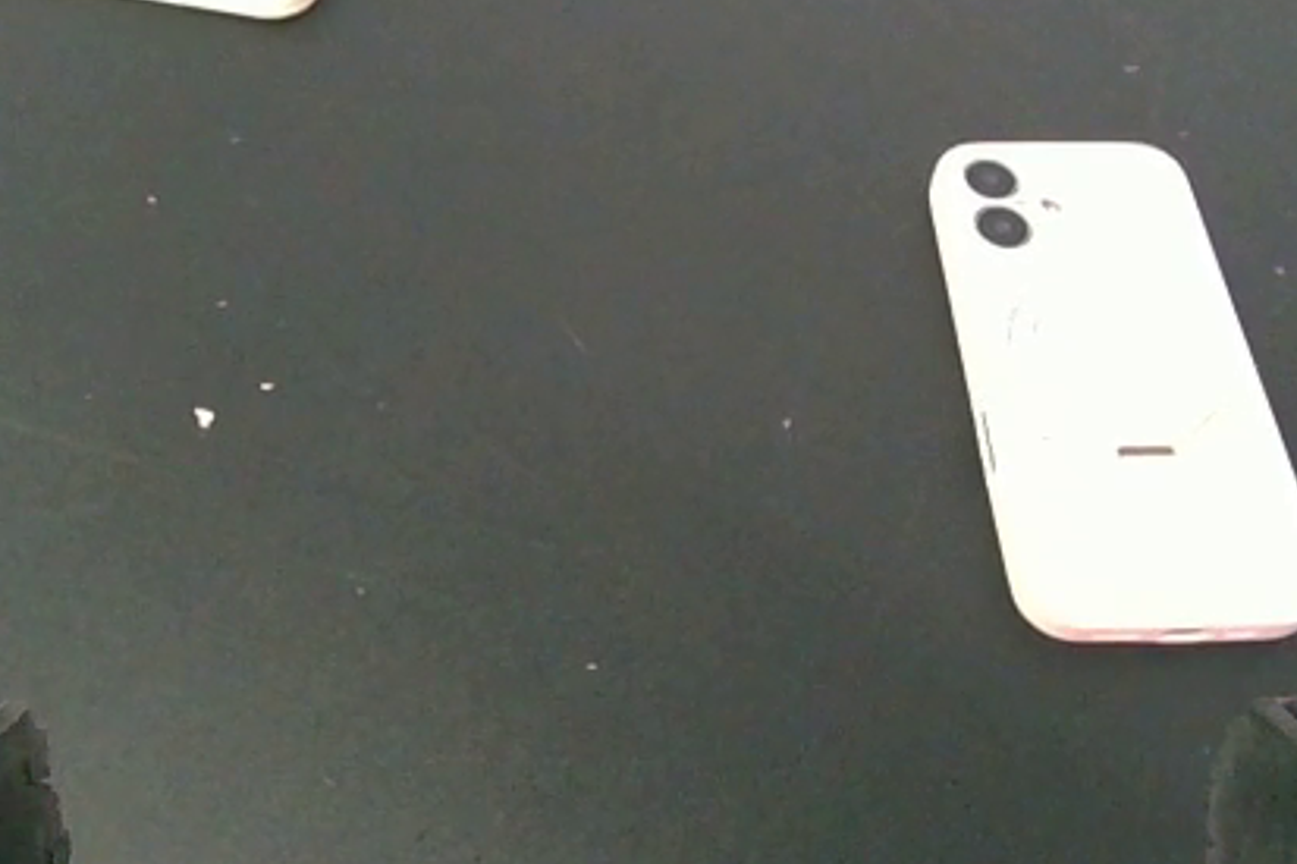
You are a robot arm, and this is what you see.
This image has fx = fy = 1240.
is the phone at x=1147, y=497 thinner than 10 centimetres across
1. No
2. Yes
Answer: 2.
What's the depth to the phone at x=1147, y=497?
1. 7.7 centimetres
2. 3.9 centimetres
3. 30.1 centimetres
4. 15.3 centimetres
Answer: 3.
